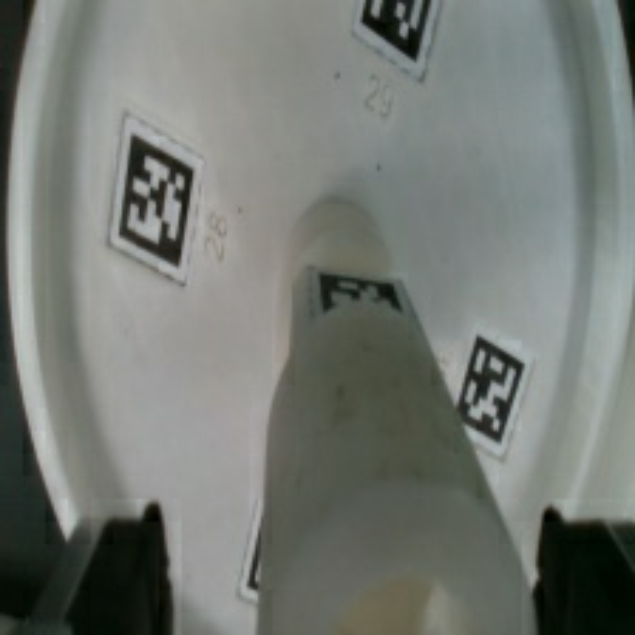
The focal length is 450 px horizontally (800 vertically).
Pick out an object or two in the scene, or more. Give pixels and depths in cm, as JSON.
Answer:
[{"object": "disc", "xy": [171, 341], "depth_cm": 15.6}, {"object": "post", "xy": [384, 426], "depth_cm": 6.8}]

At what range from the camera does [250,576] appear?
174 millimetres

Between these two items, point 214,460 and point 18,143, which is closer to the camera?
point 18,143

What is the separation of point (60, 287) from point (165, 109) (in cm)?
4.8

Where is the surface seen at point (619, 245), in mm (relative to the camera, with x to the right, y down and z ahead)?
(99, -13, 150)

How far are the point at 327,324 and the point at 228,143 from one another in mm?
71

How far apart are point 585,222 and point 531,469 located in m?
0.056

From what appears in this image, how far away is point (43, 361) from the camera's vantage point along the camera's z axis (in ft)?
0.490

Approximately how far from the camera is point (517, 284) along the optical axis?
0.161 meters

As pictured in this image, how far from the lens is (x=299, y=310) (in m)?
0.107

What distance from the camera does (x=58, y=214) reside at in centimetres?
14.3

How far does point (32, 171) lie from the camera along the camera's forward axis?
5.20 inches

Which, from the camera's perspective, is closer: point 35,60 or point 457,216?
point 35,60

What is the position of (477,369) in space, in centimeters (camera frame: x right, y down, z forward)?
(5.8, 1.2, 16.6)

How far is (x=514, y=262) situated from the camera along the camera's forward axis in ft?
0.524

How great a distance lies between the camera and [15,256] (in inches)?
5.33

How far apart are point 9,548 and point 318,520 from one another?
164 millimetres
